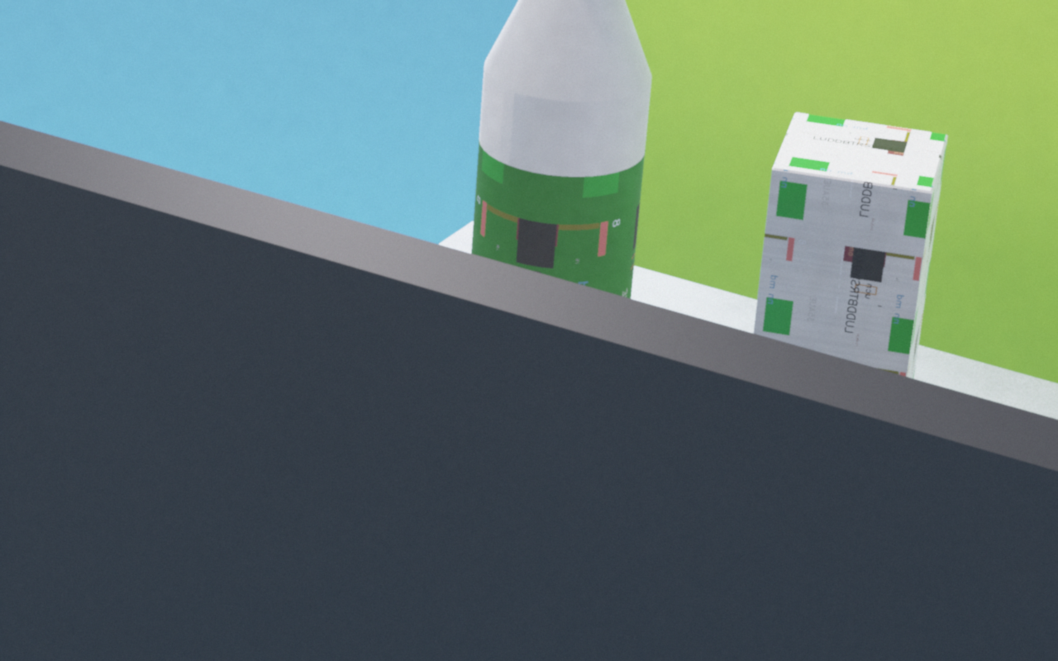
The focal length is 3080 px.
What's the distance from my viewpoint to pixel column 386, row 163? I need it in meters. Format: JSON
=> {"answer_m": 3.34}
Give me the depth of pixel column 550, row 181. I need it in meters. Format: JSON
=> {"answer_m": 1.37}
How much is the distance from pixel column 1054, row 222 to pixel column 386, row 163? I need it in meters. Format: JSON
=> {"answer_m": 1.72}
How much deeper does pixel column 1054, row 222 sit in the image than pixel column 574, row 243? I need it in meters. Format: JSON
=> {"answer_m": 0.30}
Measure how much further back pixel column 923, row 125 is relative to pixel column 566, row 215. I need it in meters. Format: JSON
=> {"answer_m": 0.32}
So how far away from us is pixel column 468, row 176 in this picture? I need it in meters. Format: JSON
=> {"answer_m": 3.33}
